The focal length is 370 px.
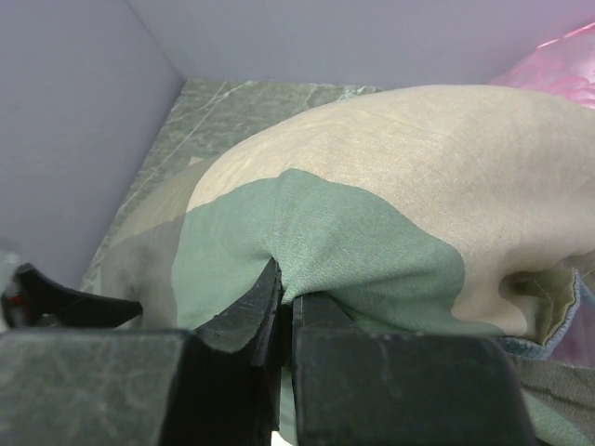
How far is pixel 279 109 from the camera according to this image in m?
0.77

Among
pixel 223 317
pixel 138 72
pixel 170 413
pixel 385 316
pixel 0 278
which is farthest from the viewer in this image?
pixel 138 72

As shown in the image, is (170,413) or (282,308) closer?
(170,413)

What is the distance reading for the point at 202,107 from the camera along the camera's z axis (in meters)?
0.84

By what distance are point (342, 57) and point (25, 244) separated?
2.182 ft

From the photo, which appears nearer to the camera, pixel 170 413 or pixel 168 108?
pixel 170 413

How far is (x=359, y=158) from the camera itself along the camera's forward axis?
0.463 ft

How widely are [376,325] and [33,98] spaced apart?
0.73 metres

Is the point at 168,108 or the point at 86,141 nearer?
the point at 86,141

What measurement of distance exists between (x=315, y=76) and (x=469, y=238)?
2.304ft

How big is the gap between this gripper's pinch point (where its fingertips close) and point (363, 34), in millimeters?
592

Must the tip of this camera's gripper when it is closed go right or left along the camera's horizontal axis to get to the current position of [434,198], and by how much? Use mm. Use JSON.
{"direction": "right", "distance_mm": 50}

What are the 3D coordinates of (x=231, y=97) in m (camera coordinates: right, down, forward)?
(-0.167, -0.280, 0.822)

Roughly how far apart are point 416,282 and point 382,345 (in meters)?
0.09

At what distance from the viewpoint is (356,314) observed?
11.7 cm

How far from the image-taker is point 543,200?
14.5cm

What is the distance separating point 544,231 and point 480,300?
0.127ft

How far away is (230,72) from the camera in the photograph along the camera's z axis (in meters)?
0.83

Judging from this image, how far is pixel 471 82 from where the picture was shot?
0.64m

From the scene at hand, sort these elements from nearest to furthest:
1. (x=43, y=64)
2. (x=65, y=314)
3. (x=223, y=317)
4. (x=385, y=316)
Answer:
(x=223, y=317), (x=385, y=316), (x=65, y=314), (x=43, y=64)

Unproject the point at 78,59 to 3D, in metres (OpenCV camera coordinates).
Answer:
(-0.419, -0.298, 0.668)

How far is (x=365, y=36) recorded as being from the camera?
0.62m

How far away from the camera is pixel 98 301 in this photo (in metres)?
0.37

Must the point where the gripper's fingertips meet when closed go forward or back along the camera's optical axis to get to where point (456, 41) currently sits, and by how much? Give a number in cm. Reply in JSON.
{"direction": "forward", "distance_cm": 42.8}

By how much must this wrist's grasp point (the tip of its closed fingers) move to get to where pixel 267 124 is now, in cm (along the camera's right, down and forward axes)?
(-7.3, -22.0, 61.0)

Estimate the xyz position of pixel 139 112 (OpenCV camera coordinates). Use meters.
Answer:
(-0.368, -0.241, 0.809)

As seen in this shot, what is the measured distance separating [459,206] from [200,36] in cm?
78.4
